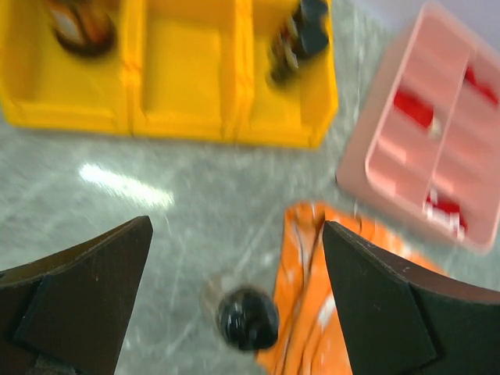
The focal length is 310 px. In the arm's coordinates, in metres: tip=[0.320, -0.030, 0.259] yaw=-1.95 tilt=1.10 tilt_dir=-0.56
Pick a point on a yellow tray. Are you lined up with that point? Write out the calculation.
Yellow tray: at (183, 76)
Going straight down, the gripper lands at: (177, 237)
Error right in the image: about -0.006 m
Error up in the image: about 0.209 m
Image right, in the arm's axes = (cos(yaw), sin(yaw)) = (cos(-1.95), sin(-1.95)) = (-0.370, -0.929)
Image up, in the arm's axes = (-sin(yaw), cos(yaw)) = (0.929, -0.370)
Move = error right * image right + error up * image up = -0.006 * (-0.370, -0.929) + 0.209 * (0.929, -0.370) = (0.196, -0.072) m
New position = tip + move = (0.320, -0.030) + (0.196, -0.072) = (0.516, -0.102) m
Length of the move = sqrt(0.196^2 + (-0.072)^2) = 0.209 m
Lined up (within 0.02 m)? 0.209 >= 0.02, so no
